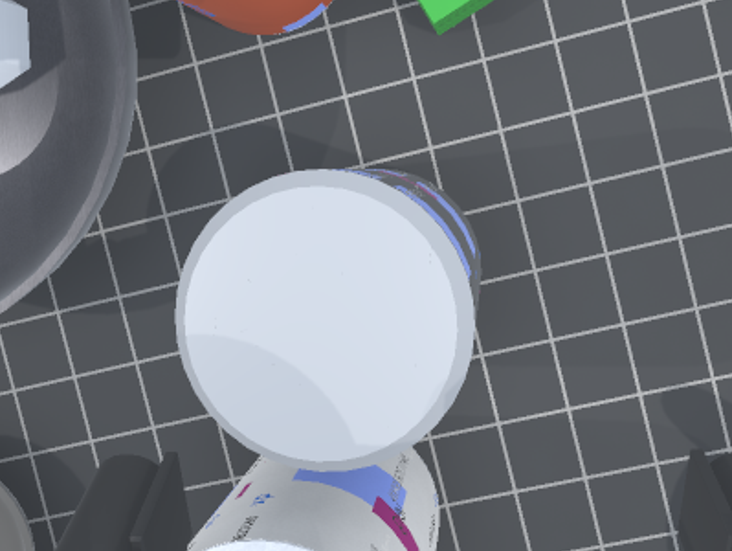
Q1. camera to pixel (204,447) distance pls
(Unit: cm) Answer in JSON.
A1. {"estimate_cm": 31.9}

Q2. Say the depth of the can @ (331,314). (Unit: cm) Answer in JSON.
A2. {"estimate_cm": 19.0}

Q3. Which one's nearer, pixel (635,131) or pixel (347,184)? Answer in JSON.
A3. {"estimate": "pixel (347,184)"}

Q4. Which is more close to camera, pixel (349,193) or pixel (598,147)? Answer in JSON.
A4. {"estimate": "pixel (349,193)"}

